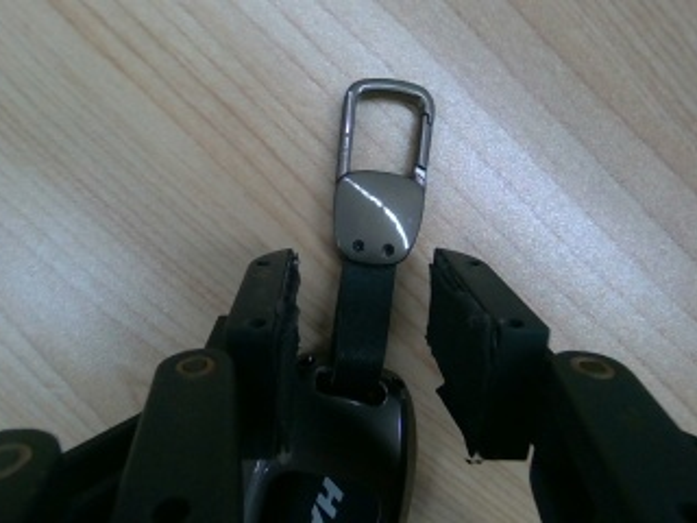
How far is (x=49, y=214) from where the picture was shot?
0.11 m

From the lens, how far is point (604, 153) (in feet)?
0.39

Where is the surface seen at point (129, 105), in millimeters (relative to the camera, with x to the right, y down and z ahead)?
(-53, -38, 112)

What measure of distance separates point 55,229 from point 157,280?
0.03 metres

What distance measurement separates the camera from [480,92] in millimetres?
116

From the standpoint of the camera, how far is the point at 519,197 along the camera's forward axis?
4.67 inches

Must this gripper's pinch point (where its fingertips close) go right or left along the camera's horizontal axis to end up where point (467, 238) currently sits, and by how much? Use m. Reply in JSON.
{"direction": "right", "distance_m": 0.026}

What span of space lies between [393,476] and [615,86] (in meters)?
0.10

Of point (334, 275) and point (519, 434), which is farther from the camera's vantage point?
point (334, 275)

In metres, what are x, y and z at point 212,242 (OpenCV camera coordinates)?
(-0.034, -0.005, 0.116)

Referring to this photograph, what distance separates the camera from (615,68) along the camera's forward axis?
4.58 inches

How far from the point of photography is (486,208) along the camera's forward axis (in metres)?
0.12

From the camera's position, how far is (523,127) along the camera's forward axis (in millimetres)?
117

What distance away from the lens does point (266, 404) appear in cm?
7.2

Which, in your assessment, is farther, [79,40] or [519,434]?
[79,40]

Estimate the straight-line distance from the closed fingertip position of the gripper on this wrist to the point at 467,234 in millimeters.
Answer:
30

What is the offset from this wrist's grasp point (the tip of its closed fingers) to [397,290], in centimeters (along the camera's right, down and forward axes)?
(0.9, 0.1, 0.7)

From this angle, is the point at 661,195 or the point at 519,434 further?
the point at 661,195

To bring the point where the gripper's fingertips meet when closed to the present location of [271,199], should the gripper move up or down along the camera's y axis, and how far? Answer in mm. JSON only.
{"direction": "up", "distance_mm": 22}

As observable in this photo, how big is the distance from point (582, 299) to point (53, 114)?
0.14m

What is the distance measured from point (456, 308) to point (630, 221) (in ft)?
0.22

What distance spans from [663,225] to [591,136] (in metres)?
0.03

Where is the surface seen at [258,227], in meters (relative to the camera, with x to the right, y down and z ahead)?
(-0.022, -0.008, 0.116)

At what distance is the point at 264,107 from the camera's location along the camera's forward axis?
0.373ft

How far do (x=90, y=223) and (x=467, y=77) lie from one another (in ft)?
0.33
